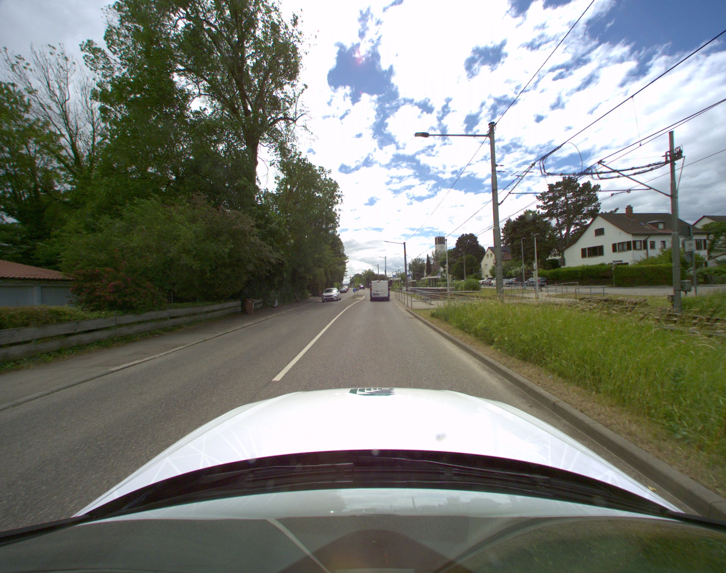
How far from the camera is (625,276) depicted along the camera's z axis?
29.4 metres

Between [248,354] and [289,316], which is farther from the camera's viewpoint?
[289,316]

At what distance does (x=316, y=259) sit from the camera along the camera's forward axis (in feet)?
104

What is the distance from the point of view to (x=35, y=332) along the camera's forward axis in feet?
20.0

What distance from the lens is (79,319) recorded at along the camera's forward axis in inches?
276

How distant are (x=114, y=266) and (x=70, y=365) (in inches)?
178

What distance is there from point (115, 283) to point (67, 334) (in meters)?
1.87

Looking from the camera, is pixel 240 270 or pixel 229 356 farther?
pixel 240 270

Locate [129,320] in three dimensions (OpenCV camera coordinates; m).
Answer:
(-7.46, 1.10, 8.50)

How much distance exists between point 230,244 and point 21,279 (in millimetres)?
9709

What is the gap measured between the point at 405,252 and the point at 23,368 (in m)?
45.2

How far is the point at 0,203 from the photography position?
63.5 feet

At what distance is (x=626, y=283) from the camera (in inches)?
1163

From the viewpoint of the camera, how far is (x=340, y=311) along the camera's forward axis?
16087 mm

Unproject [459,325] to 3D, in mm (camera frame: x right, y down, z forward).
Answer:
(2818, 1233, 8364)

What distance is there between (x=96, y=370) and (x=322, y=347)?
4452mm

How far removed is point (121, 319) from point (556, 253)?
255ft

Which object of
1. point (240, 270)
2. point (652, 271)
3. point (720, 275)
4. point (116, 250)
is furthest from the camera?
point (720, 275)

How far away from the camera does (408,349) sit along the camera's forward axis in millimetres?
6351

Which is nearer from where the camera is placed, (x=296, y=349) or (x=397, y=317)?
(x=296, y=349)

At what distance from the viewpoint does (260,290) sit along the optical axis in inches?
748

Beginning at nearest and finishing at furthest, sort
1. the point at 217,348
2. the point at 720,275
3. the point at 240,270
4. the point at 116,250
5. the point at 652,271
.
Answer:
the point at 217,348 → the point at 116,250 → the point at 240,270 → the point at 652,271 → the point at 720,275

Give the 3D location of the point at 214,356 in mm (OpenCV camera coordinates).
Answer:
(-3559, 1637, 6320)
